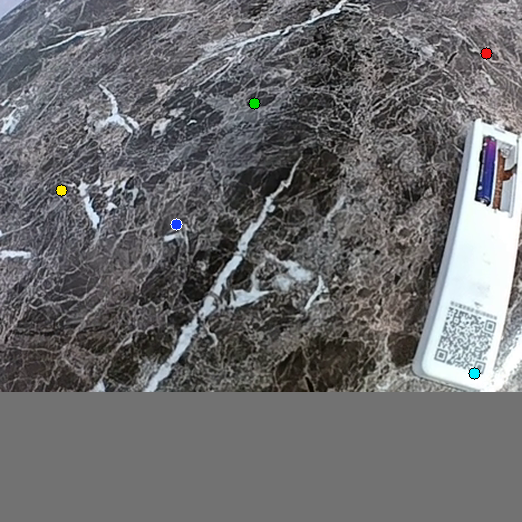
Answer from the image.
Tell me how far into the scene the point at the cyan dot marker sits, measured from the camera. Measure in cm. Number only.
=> 13.6
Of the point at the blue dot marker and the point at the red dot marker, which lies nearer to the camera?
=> point at the blue dot marker
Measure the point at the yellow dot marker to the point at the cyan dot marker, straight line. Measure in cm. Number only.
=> 26.7
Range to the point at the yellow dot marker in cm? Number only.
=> 24.1
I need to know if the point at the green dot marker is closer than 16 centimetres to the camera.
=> No.
